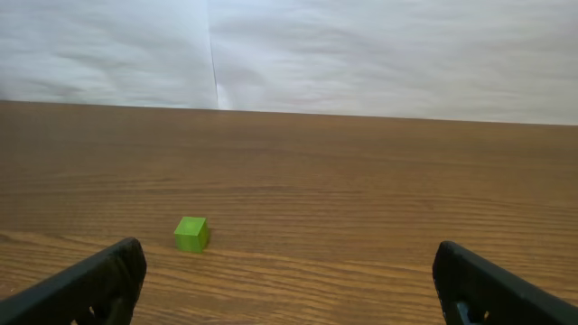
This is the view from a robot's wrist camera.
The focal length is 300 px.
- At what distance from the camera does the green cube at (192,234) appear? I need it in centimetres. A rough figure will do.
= 31
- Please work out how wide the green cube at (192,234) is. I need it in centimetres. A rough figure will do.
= 3
